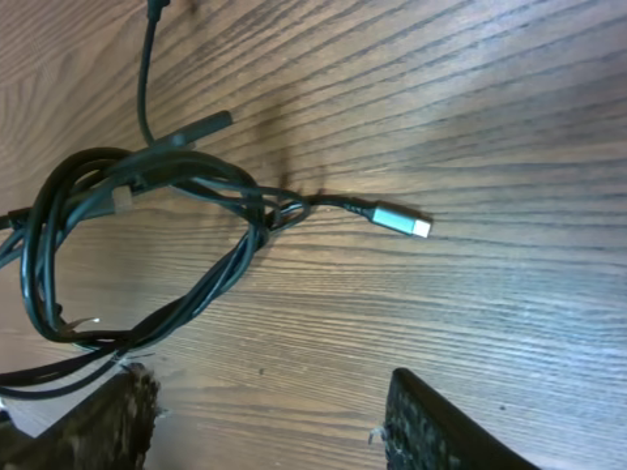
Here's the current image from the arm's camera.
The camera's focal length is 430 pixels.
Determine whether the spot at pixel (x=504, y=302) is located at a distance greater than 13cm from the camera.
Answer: yes
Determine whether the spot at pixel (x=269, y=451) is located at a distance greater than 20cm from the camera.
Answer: yes
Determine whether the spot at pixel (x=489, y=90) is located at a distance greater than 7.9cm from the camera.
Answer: yes
